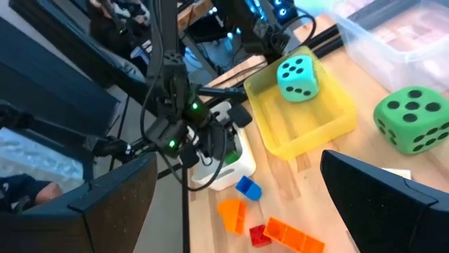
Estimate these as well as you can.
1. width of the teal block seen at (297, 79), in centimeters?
Best guess: 8.2 centimeters.
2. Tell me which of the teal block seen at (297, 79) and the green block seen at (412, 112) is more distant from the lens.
The teal block is further.
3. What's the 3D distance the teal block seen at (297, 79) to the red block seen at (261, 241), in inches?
About 13.4 inches apart.
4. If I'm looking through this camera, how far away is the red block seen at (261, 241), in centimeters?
It's 41.7 centimeters away.
